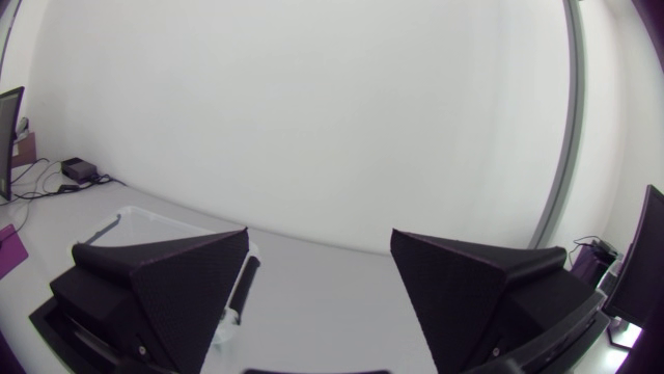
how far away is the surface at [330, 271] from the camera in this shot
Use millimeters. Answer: 595
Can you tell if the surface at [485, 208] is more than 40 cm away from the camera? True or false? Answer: True
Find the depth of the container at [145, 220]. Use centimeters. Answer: 33.9
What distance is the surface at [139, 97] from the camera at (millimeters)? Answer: 632
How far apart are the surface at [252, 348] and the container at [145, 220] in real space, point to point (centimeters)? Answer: 29.9
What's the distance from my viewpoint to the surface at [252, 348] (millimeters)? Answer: 318
